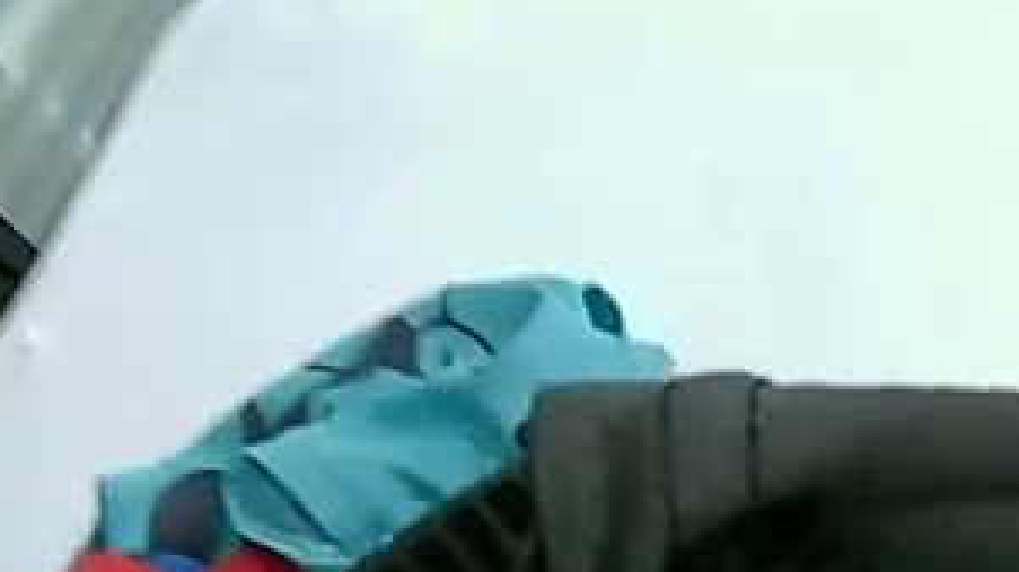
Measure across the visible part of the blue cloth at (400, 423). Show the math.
Physical size ~ 13.8 cm
Edges: (178, 552), (612, 301)
Size in the image = sqrt((612 - 178)**2 + (552 - 301)**2) = 501 px
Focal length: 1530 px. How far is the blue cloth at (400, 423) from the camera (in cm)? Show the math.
Depth = focal length * physical size / size in the image = 1530 * 13.8 / 501 = 42.1 cm
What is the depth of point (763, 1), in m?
0.571
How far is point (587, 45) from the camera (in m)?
0.590
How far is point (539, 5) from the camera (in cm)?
61.6
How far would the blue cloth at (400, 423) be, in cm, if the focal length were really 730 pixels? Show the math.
Depth = focal length * physical size / size in the image = 730 * 13.8 / 501 = 20.1 cm
